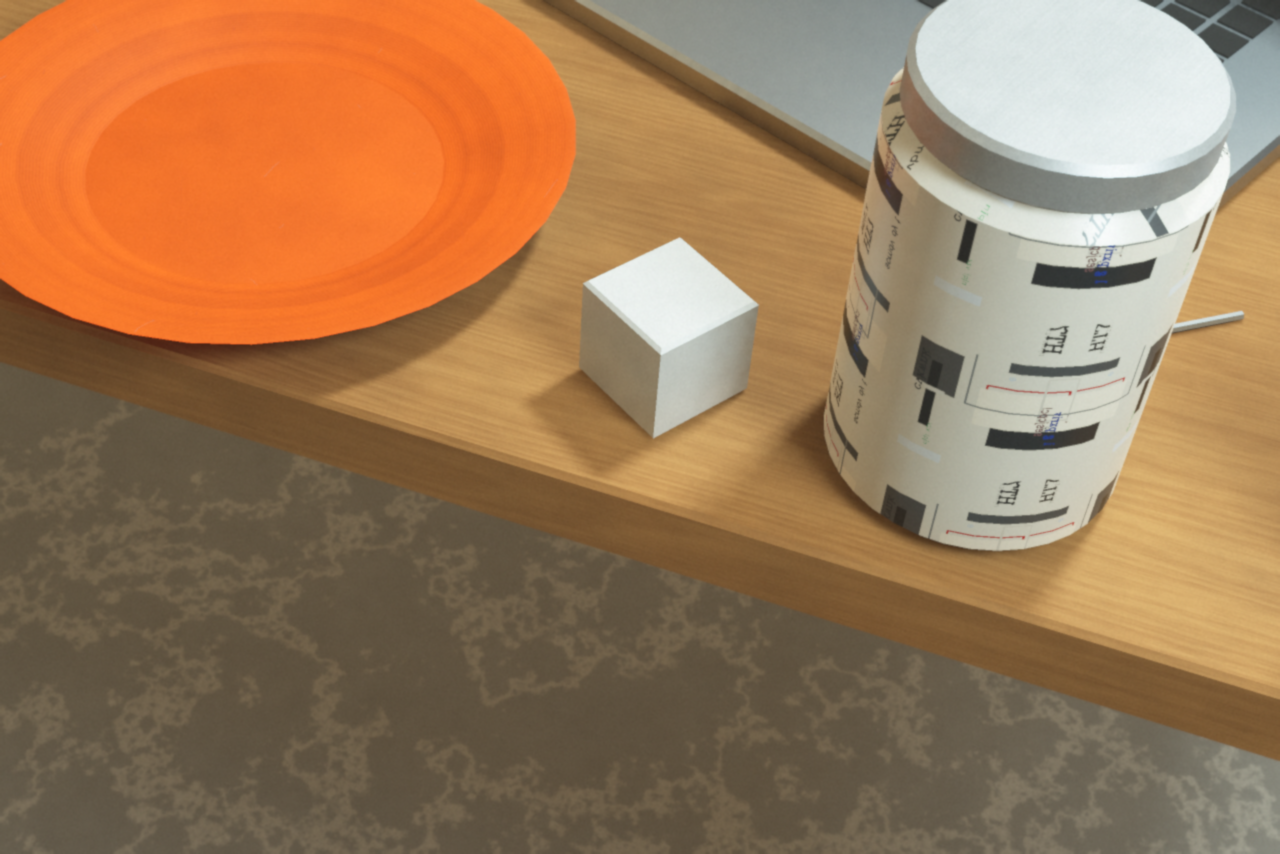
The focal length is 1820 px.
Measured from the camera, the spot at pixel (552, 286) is 24 inches away.
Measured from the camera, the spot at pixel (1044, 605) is 20 inches away.
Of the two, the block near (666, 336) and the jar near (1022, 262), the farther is the block.
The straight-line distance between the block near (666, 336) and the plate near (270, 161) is 7 inches.
